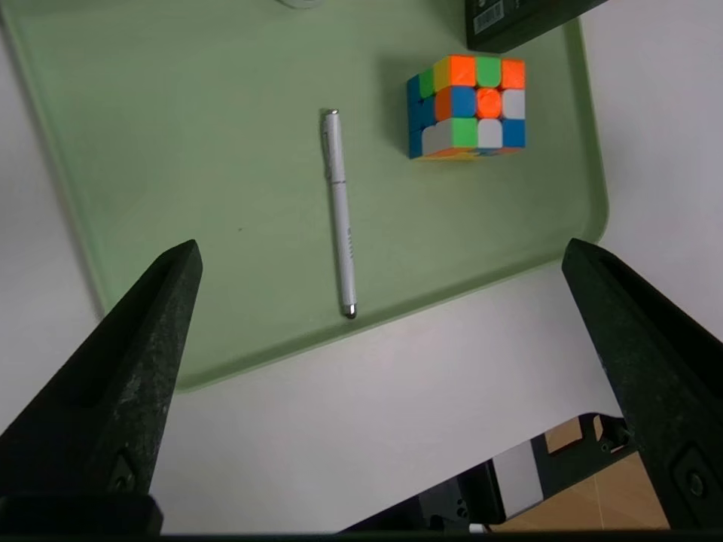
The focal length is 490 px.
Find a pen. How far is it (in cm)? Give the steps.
Location: (340, 211)
Edges: (328, 109), (348, 318)
Size in the image = sqrt((348 - 328)**2 + (318 - 109)**2) = 210 px
True size ~ 14.1 cm
Depth = focal length * true size / size in the image = 490 * 14.1 / 210 = 32.9 cm
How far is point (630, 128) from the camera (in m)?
0.413
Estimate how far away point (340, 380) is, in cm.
34.1
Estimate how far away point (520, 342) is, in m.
0.389
